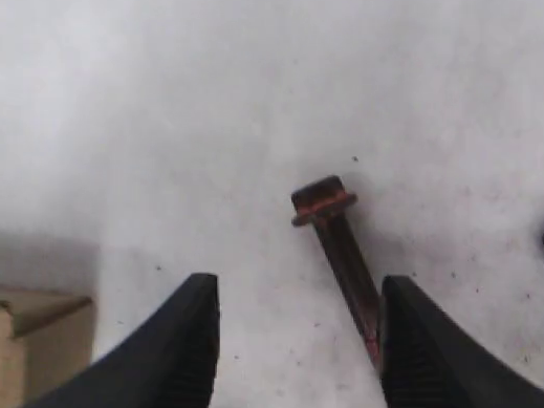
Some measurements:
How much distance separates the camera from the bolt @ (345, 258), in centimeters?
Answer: 15.5
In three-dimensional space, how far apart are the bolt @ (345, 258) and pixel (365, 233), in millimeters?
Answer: 13
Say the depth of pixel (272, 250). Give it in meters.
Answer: 0.169
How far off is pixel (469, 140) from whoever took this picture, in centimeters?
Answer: 15.7
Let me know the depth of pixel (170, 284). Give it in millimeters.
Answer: 175
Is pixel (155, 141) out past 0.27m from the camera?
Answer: No
